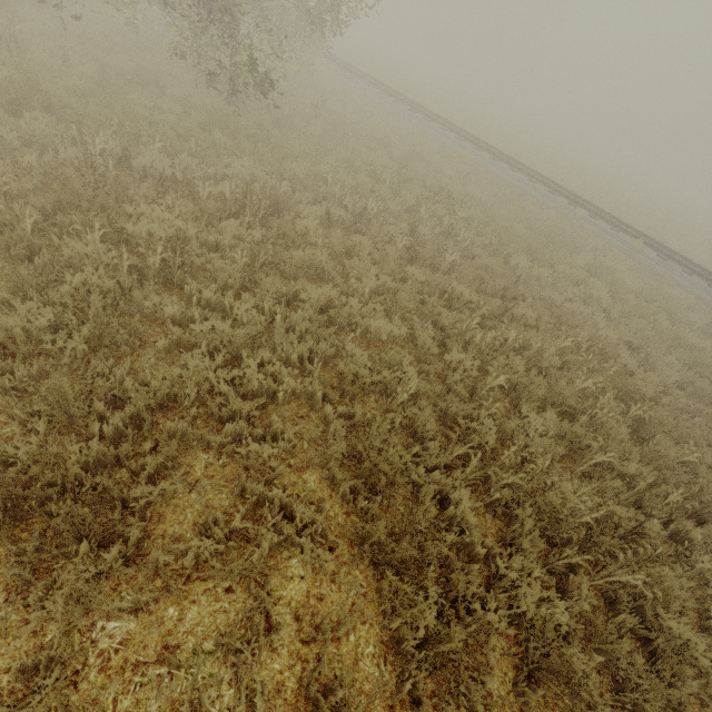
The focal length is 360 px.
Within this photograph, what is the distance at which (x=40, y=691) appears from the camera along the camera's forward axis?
2.25 m

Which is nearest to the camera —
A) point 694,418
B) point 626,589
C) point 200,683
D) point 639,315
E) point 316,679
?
point 200,683

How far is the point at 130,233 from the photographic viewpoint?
196 inches

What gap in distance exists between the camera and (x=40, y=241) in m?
4.60

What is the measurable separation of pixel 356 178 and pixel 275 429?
322 inches

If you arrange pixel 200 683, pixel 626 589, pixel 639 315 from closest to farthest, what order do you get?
pixel 200 683 → pixel 626 589 → pixel 639 315

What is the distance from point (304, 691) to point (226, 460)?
2.07 m

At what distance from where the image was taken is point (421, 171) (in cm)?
1213

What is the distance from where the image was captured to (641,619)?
373 centimetres

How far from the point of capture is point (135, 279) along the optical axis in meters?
4.93

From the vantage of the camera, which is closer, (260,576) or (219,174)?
(260,576)

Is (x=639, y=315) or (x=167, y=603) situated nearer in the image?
(x=167, y=603)

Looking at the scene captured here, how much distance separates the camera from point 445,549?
3.75 metres

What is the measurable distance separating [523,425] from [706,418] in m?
4.95

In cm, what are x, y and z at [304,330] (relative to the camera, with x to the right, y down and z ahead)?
(-75, -36, 515)

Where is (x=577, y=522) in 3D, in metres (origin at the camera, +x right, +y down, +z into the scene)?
(2.73, 2.05, 4.38)

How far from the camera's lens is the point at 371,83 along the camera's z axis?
20.3m

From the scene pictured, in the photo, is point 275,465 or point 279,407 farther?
point 279,407

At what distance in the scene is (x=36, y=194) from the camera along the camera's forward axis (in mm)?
5645

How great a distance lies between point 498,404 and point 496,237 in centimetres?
614

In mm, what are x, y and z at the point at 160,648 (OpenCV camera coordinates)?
(-1469, 2197, 2678)

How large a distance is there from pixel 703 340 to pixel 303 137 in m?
13.2
